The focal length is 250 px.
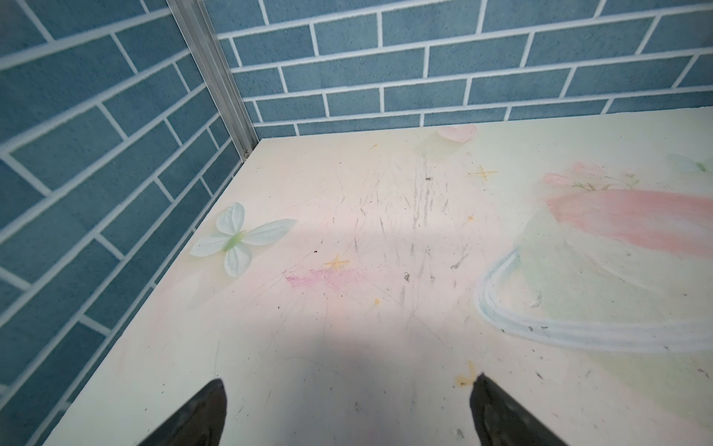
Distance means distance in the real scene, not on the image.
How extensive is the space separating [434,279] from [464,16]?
11.49 inches

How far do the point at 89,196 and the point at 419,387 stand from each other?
0.351 m

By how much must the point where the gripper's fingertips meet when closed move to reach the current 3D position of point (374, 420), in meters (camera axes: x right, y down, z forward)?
(0.016, 0.052, 0.056)

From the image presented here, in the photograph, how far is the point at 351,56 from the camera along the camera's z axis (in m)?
0.333

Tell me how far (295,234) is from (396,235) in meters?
0.106

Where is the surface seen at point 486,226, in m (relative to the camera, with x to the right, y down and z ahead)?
(0.130, -0.011, 0.235)

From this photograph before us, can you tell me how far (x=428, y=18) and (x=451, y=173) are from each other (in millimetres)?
174

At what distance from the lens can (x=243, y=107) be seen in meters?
0.388

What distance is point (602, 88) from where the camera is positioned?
12.99 inches

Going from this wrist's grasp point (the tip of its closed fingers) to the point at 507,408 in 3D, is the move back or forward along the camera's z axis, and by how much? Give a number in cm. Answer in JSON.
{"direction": "back", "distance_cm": 2.2}

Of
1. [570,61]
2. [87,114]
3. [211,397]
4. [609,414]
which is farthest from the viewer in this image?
[570,61]

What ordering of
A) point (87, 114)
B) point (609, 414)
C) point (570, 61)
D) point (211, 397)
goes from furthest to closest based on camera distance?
point (570, 61) > point (87, 114) > point (609, 414) > point (211, 397)

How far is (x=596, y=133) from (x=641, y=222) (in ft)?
0.493

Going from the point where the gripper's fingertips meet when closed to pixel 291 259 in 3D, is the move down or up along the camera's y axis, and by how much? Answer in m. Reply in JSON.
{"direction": "up", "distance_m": 0.032}

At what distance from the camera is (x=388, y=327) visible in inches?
7.36

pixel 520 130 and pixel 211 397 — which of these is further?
pixel 520 130

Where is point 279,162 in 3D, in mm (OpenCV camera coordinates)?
(-103, -106, 373)

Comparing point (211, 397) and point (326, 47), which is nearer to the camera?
point (211, 397)

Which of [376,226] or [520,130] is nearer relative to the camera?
[376,226]

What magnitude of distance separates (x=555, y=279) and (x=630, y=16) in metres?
0.316

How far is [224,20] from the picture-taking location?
31.8 centimetres

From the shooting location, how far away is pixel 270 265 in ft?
0.800

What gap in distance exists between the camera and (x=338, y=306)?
0.669ft

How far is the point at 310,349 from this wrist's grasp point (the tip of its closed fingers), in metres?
0.097

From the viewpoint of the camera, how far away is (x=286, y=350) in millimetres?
187

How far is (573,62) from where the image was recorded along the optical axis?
0.310m

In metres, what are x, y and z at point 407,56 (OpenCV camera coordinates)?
(0.077, -0.222, 0.324)
